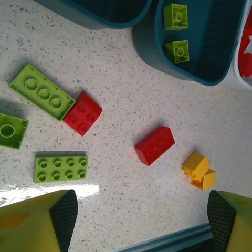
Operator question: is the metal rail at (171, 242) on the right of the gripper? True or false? True.
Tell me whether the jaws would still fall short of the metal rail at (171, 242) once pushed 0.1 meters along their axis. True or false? True.
